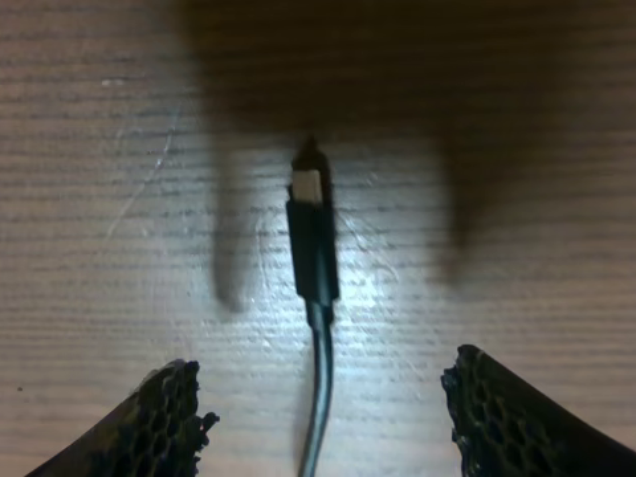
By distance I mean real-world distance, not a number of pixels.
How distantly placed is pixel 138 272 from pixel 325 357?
0.06m

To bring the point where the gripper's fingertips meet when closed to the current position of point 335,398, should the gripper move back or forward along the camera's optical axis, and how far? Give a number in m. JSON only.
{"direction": "forward", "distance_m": 0.034}

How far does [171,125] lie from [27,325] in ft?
0.25

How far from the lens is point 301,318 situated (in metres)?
0.12

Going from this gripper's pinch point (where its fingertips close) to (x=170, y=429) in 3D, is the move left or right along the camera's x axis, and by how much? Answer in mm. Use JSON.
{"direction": "left", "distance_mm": 28}

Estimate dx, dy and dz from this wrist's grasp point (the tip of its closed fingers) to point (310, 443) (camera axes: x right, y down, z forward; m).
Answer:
(0.000, 0.032, 0.043)

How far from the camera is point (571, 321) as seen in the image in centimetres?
11.3

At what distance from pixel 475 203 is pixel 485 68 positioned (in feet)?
0.10

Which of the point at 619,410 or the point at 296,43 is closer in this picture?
the point at 296,43

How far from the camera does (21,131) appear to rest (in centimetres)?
9.1

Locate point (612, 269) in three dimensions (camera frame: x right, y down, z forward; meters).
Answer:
(0.072, 0.008, 0.105)

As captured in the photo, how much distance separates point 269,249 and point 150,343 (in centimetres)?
4.8

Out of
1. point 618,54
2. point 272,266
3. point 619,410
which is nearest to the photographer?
point 618,54

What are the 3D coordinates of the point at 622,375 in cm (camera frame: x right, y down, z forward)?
(8.6, 3.9, 12.2)

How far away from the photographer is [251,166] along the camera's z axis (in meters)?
0.09

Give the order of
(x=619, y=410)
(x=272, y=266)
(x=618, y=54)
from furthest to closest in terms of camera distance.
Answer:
(x=619, y=410)
(x=272, y=266)
(x=618, y=54)

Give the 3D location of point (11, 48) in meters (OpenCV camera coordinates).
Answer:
(-0.061, -0.038, 0.083)

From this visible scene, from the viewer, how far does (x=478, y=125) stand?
0.09 metres

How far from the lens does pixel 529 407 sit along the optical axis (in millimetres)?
69

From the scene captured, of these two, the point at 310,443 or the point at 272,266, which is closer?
the point at 272,266

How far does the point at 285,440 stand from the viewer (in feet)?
0.46

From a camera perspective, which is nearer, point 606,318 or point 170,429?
point 170,429

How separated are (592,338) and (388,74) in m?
0.09

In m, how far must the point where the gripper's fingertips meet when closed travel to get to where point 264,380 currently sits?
0.04

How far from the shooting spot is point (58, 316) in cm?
11.6

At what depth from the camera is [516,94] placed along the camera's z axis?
0.09 metres

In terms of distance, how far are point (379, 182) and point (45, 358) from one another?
0.11 metres
